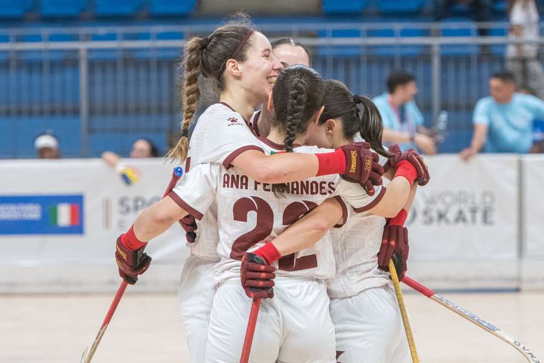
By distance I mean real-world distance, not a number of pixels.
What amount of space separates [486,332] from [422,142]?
330 cm

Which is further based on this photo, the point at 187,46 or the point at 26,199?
the point at 26,199

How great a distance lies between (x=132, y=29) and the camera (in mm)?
20047

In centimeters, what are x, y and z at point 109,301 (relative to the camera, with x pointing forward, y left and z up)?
(1505, 148, -110)

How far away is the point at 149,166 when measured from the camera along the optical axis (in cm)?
1562

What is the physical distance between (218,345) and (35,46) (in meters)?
11.9

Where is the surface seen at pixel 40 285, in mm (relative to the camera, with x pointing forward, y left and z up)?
(15844, 2222, -996)

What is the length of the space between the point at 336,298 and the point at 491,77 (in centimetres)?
1138

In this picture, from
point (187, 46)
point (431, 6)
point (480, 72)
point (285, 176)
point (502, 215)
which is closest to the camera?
point (285, 176)

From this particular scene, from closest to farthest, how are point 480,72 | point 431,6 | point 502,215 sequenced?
point 502,215 < point 480,72 < point 431,6

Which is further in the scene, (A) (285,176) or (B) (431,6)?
(B) (431,6)

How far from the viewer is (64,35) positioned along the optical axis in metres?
21.8

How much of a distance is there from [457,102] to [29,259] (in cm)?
538

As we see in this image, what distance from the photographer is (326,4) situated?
76.2ft

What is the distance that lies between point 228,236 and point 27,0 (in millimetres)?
18367

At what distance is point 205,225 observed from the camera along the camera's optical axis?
6289mm

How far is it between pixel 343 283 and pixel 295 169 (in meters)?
1.14

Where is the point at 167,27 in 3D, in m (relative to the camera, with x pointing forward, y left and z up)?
(19.77, 1.25, 1.84)

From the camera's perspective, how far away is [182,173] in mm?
6551

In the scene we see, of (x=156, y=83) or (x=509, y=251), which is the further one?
(x=156, y=83)

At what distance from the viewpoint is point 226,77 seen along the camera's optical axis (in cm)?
639

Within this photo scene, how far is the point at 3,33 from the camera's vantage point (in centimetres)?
1952

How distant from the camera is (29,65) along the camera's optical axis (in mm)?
18609
